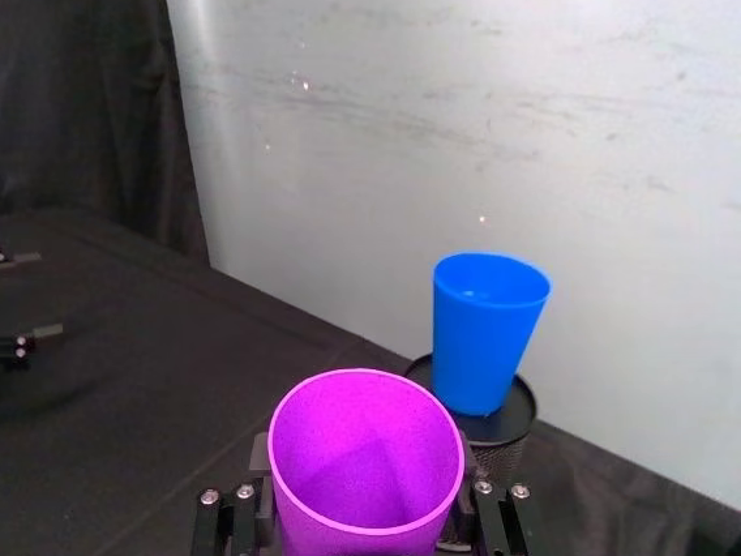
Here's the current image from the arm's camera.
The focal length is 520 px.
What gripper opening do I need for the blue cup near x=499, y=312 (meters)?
Something like 0.051 meters.
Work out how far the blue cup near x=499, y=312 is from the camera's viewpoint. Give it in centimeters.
Roughly 25.8 centimeters.
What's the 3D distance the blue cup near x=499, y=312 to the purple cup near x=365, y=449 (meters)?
Around 0.123 meters.
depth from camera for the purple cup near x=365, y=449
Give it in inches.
Around 6.6 inches.
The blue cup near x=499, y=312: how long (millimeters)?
Roughly 94 millimeters.
